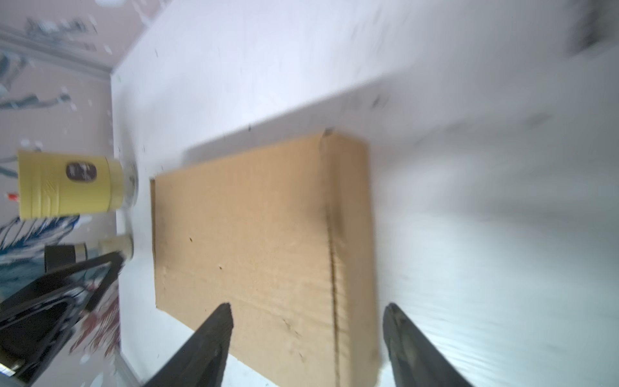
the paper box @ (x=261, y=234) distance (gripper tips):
74 millimeters
